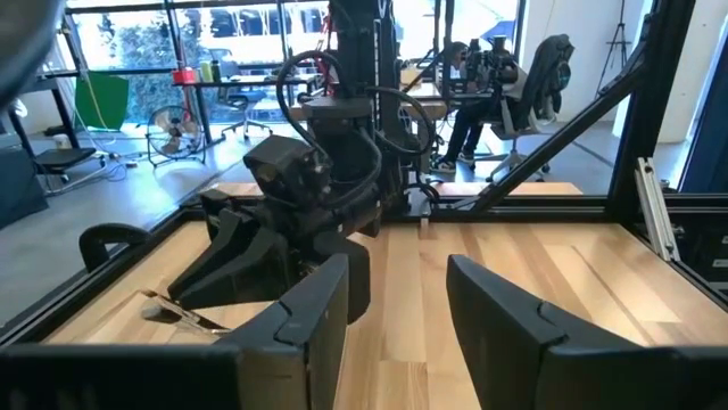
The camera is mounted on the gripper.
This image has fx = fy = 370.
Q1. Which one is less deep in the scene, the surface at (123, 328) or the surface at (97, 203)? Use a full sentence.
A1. Between the surface at (123, 328) and the surface at (97, 203), the lens is nearest to the surface at (123, 328).

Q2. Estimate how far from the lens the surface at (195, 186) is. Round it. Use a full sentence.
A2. The camera sees the surface at (195, 186) at a depth of 3.2 m.

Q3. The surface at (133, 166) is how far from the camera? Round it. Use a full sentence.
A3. In this image, the depth of the surface at (133, 166) is roughly 3.8 m.

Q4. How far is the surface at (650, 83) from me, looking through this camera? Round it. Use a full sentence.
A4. The camera sees the surface at (650, 83) at a depth of 0.5 m.

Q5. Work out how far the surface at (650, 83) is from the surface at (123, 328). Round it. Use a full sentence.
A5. The real-world distance between the surface at (650, 83) and the surface at (123, 328) is approximately 0.7 m.

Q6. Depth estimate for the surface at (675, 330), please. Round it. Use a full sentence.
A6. The distance from the camera to the surface at (675, 330) is 0.4 m.

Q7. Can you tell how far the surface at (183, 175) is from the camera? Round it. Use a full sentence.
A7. Measured from the camera, the surface at (183, 175) is 3.5 m away.

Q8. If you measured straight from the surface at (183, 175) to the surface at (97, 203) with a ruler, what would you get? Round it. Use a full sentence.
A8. The distance separating the surface at (183, 175) and the surface at (97, 203) is roughly 0.7 m.

